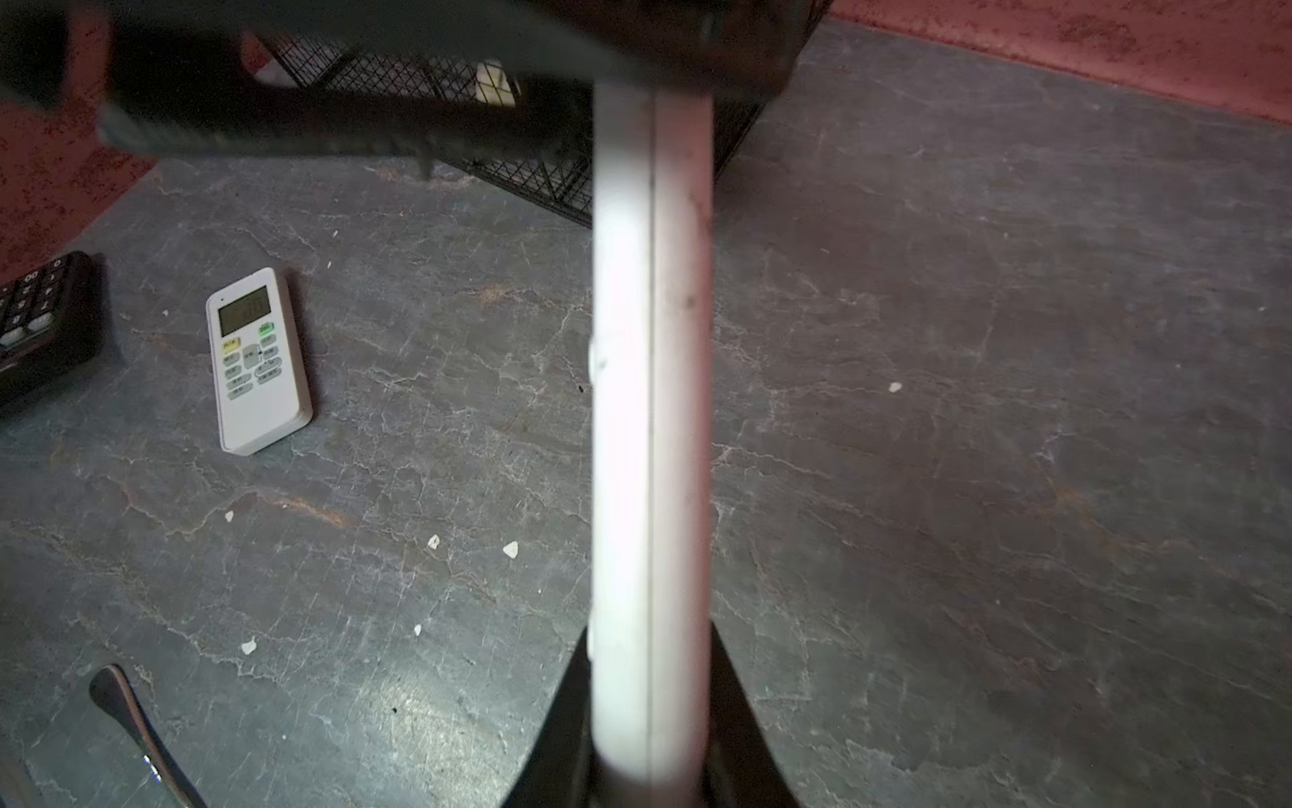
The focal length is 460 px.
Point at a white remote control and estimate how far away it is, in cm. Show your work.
Position in the image: (262, 391)
Edge pixels: (213, 370), (300, 352)
Size in pixels = √((300 − 213)² + (370 − 352)²) = 89 px
Actual size ≈ 6.2 cm
Distance = focal length × actual size / size in pixels = 460 × 6.2 / 89 = 32.0 cm
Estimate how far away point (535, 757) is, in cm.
6.3
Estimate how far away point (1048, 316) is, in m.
0.273
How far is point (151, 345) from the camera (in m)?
0.353
